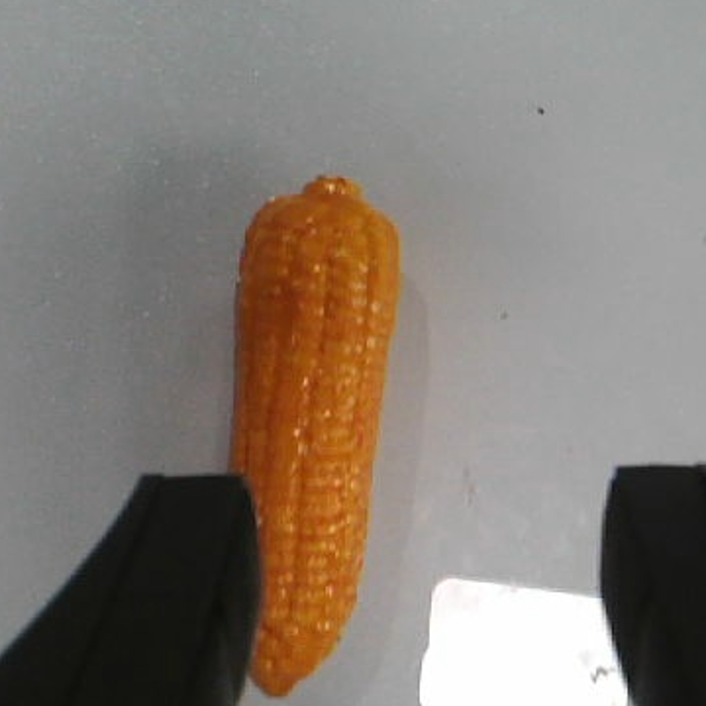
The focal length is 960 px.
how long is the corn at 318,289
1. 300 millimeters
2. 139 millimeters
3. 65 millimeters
2.
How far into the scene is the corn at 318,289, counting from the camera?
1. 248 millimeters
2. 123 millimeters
1.
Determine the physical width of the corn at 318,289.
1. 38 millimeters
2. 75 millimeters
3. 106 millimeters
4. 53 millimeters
1.
